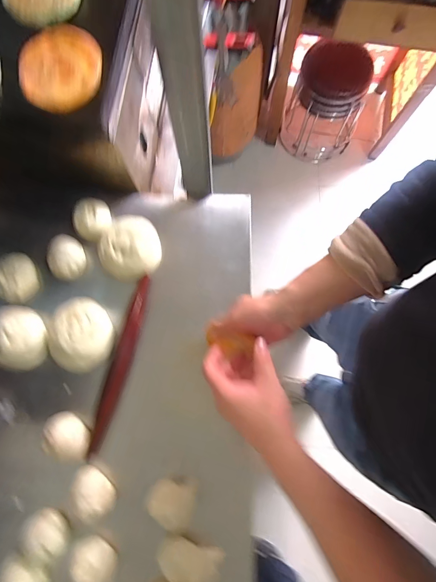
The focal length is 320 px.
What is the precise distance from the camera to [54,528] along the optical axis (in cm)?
53.9

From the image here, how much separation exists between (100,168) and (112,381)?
41.5cm

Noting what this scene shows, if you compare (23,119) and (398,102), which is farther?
(398,102)

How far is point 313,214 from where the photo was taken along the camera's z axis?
1.845 m

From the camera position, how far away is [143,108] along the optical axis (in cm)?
69.3

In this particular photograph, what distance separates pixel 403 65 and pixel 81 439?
2058mm

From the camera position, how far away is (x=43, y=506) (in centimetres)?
56.4

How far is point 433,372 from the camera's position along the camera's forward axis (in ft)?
1.374

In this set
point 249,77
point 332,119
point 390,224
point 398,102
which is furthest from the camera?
point 398,102

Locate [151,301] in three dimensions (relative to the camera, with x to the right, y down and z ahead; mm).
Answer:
(-141, 23, 675)

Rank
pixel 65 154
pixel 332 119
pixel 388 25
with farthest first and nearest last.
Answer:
pixel 332 119, pixel 388 25, pixel 65 154

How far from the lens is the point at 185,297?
2.261 ft

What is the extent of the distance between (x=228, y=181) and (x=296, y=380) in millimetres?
1057

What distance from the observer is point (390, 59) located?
164.3 centimetres

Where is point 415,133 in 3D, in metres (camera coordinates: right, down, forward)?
(1.150, -0.917, 1.862)

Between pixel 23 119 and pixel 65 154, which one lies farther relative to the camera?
pixel 65 154

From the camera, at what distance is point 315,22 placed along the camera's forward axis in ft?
3.477

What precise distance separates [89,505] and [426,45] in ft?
5.094

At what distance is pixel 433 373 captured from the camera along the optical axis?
1.374 feet

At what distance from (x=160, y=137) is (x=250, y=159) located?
3.415 feet

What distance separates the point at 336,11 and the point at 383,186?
4.148 ft

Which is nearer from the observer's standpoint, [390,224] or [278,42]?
[390,224]

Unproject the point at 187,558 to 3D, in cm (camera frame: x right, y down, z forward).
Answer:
(-5.0, 44.3, 53.0)
